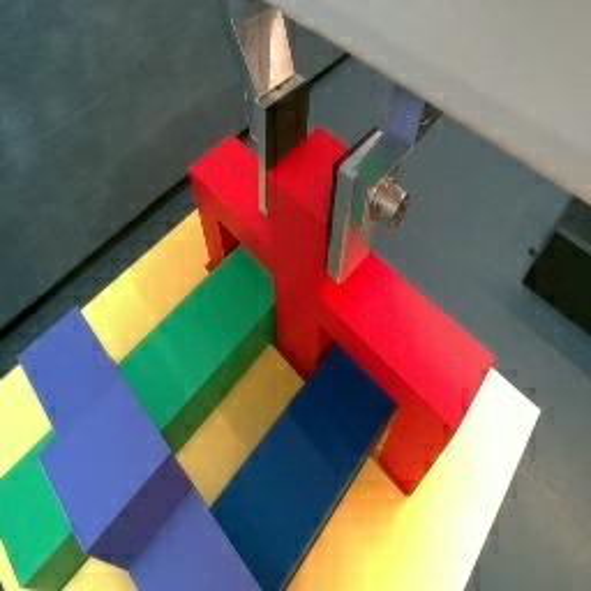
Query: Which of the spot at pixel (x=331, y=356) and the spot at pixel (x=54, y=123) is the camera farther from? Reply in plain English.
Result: The spot at pixel (x=54, y=123) is deeper.
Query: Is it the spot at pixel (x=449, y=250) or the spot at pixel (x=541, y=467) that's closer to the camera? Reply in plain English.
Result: Pretty sure it's the spot at pixel (x=541, y=467).
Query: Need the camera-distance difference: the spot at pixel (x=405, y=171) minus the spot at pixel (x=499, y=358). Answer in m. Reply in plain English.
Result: About 0.091 m further away.
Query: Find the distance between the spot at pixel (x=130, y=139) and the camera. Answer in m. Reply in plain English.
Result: Close to 0.316 m.
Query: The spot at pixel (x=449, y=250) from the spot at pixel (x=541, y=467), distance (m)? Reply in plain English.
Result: That's roughly 0.143 m.
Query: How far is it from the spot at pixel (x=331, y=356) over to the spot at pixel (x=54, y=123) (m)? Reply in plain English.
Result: I'd say 0.266 m.
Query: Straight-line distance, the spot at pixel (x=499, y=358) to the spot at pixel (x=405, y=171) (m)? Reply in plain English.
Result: I'd say 0.164 m.
